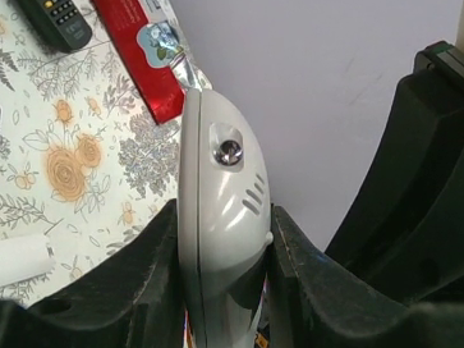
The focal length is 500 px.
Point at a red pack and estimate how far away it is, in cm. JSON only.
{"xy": [131, 12], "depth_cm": 51.0}
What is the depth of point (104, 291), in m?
0.082
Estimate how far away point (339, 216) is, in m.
0.791
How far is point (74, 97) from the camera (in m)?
0.430
